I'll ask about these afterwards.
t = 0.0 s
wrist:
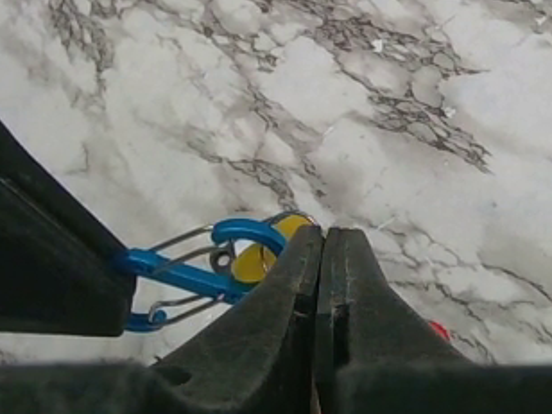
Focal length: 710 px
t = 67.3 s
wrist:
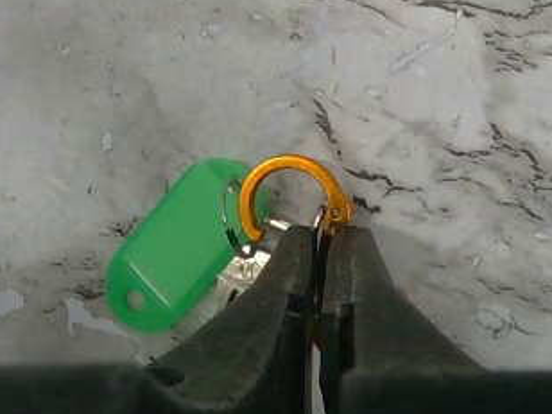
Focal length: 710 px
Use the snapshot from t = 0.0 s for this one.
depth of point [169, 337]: 31 cm
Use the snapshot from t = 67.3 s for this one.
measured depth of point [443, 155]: 15 cm
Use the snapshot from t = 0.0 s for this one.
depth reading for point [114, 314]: 17 cm
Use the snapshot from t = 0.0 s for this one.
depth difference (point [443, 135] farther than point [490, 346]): 5 cm
